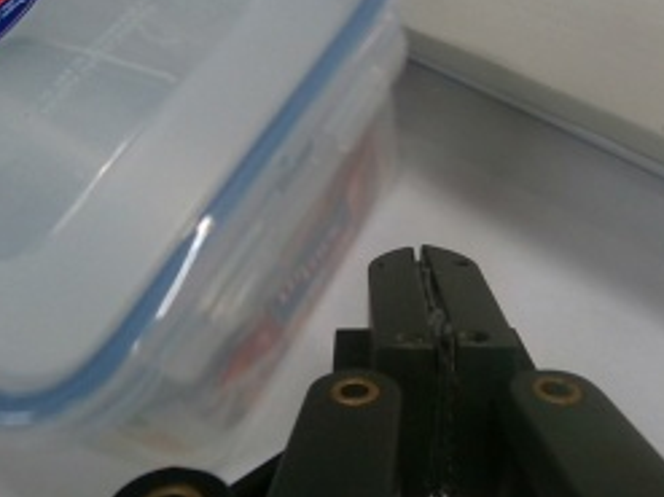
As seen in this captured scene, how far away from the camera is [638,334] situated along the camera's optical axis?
0.14 meters

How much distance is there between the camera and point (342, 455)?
5.9cm

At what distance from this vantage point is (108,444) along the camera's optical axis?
0.495 feet

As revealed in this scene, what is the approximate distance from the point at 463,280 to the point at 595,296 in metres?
0.07

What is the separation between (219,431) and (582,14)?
0.17 m

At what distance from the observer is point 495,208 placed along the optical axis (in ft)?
0.55

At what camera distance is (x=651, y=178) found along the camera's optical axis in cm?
16.3

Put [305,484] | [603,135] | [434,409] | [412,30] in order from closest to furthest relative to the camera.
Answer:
[305,484], [434,409], [603,135], [412,30]

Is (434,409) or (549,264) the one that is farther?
(549,264)

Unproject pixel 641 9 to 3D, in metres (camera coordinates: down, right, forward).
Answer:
(-0.075, 0.097, 0.179)

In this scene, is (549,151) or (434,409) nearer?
(434,409)

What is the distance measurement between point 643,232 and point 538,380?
0.342 feet

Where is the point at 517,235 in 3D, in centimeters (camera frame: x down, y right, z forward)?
(-0.4, 5.2, 16.1)

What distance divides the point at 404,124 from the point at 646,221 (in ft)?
0.26

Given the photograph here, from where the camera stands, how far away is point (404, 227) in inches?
6.68

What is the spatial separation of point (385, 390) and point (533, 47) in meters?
0.14

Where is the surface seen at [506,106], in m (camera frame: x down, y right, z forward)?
(-0.046, 0.056, 0.186)

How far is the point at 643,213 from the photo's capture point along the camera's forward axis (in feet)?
0.52

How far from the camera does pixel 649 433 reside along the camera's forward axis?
128 mm

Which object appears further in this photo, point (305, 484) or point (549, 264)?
point (549, 264)

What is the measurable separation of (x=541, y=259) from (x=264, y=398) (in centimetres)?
8.3

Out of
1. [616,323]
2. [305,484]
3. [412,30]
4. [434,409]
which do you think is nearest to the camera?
[305,484]

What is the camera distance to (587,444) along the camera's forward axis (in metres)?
0.06
